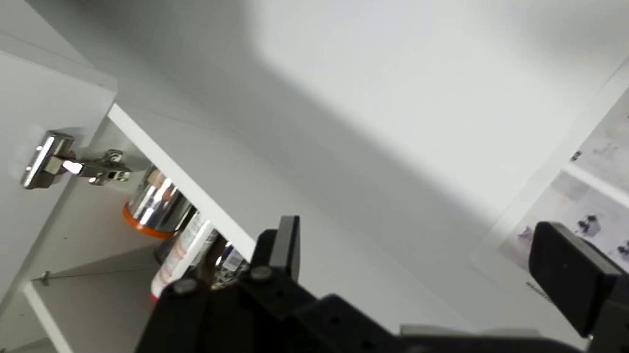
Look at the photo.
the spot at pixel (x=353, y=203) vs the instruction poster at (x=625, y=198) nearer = instruction poster at (x=625, y=198)
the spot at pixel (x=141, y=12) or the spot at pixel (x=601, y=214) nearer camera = spot at pixel (x=601, y=214)
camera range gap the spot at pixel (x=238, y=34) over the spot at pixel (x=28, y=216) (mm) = 264
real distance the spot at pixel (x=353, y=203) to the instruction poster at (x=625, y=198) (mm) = 322
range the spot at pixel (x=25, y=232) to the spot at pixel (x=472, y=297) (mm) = 537
